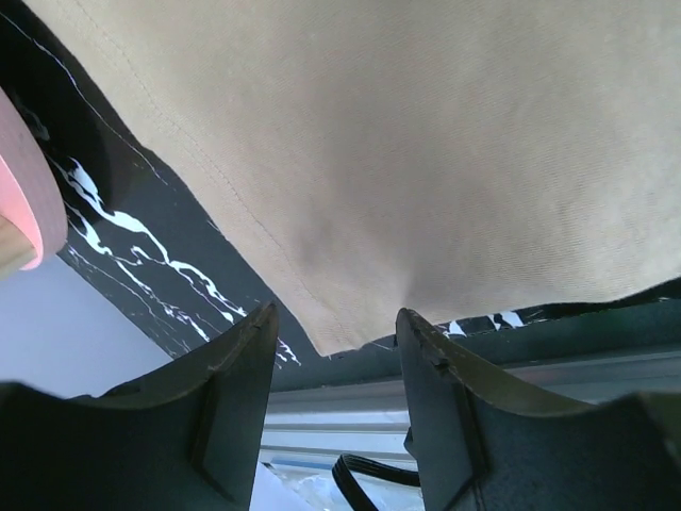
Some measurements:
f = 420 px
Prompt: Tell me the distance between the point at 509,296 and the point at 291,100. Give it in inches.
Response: Approx. 3.6 inches.

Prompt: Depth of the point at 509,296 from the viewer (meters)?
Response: Approx. 0.135 meters.

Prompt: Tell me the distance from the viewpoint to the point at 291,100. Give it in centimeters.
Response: Approx. 12.3 centimeters.

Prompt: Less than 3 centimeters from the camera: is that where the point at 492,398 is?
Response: Nope.

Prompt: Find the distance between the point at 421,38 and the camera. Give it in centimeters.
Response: Approx. 9.7 centimeters.

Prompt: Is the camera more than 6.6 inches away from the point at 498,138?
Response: Nope.

